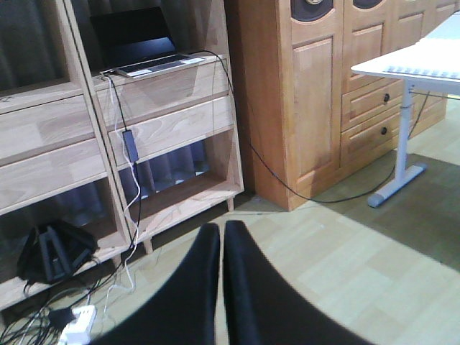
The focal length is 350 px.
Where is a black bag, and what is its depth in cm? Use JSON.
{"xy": [54, 248], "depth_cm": 133.5}
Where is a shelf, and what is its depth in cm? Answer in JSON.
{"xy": [169, 122], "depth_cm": 140.0}
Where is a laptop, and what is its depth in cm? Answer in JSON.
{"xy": [140, 43], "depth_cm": 142.5}
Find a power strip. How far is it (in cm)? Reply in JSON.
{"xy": [75, 327], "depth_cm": 120.2}
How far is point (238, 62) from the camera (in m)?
1.639
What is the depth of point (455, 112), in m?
2.605
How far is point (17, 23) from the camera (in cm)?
132.7
